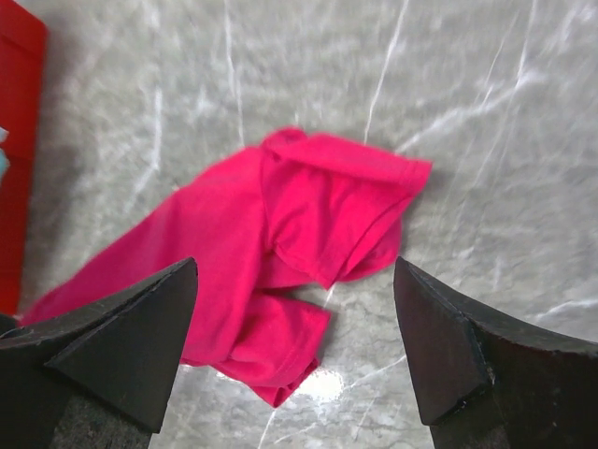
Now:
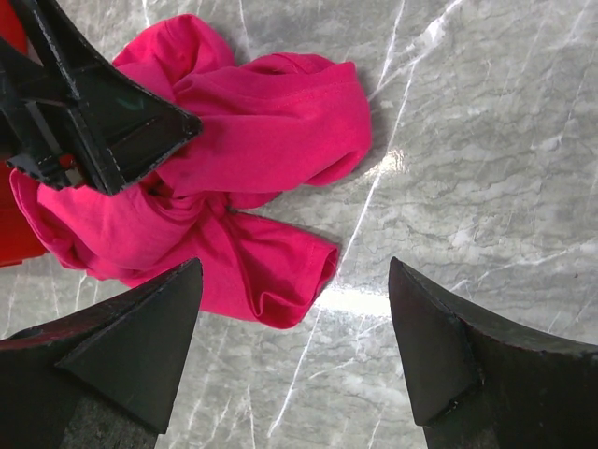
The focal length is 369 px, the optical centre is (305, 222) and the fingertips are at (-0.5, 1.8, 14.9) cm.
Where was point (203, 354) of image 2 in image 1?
[172, 421]
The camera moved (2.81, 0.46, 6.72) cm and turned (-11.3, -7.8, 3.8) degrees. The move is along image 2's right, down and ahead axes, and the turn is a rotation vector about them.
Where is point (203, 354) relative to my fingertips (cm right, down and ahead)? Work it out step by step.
Match in image 1: (172, 421)
Lens distortion: small
With the camera's turn undone = (172, 421) rotated by (11.3, 7.8, -3.8) degrees = (244, 336)
Shift in x = 244 - 203 = 41 px
Pixels from centre = 244 - 305 = -61 px
Depth = (focal length * move right - pixels from centre * move ahead) / shift = (369 * 2.81 - (-61) * 6.72) / 41 = (1036.89 - (-409.92)) / 41 = 1446.81 / 41 = 35.3 cm
Right of the camera ~ -9.9 cm
Down from the camera ~ 12.8 cm
Offset = (right, down, depth) - fingertips = (-9.9, 12.8, 35.3) - (-0.5, 1.8, 14.9) = (-9.4, 11.0, 20.4) cm
Between the fingers? no
